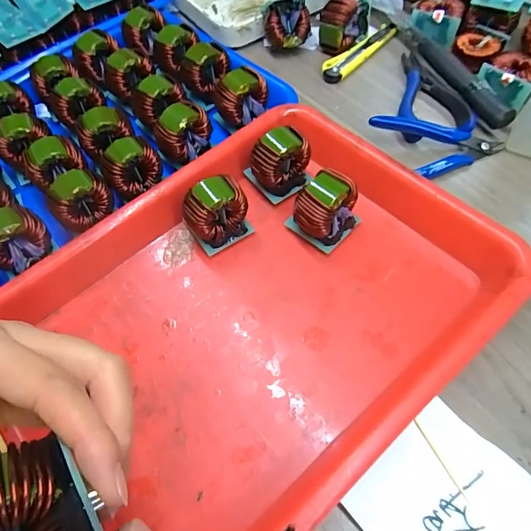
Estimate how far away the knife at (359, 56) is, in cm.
42.3
